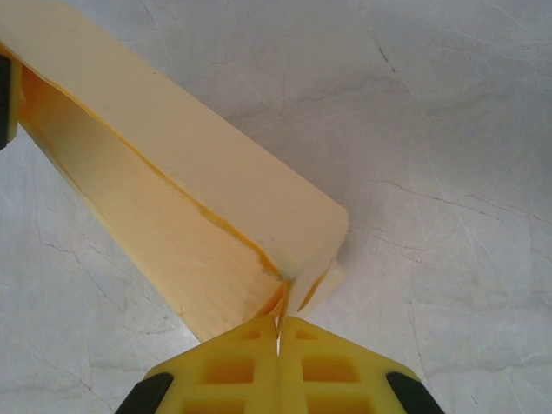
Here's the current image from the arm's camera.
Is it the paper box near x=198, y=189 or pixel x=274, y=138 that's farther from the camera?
pixel x=274, y=138
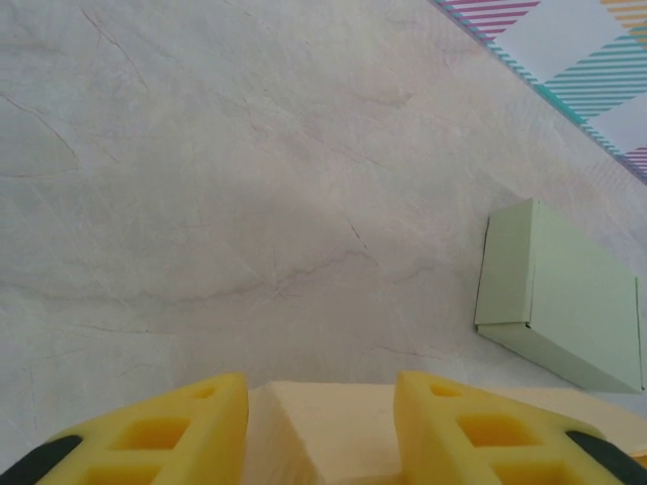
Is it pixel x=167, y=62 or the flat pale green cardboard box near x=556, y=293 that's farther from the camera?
the flat pale green cardboard box near x=556, y=293
